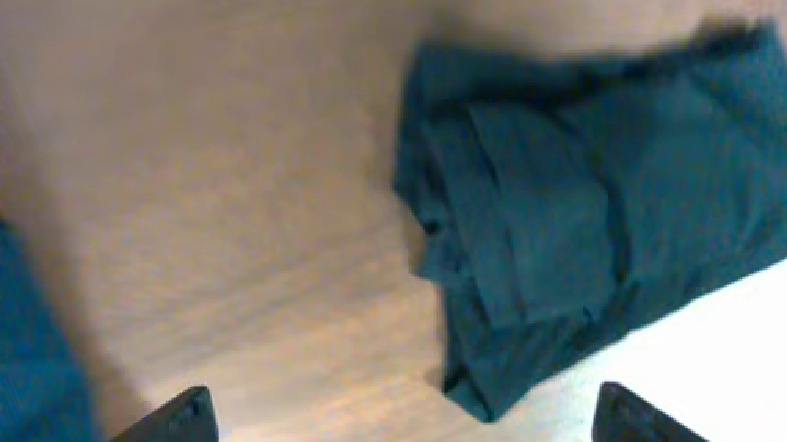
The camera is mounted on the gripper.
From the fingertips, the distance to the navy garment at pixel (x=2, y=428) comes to two hundred eighty-four millimetres.
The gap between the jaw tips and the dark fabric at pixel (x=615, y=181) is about two hundred sixty-seven millimetres.
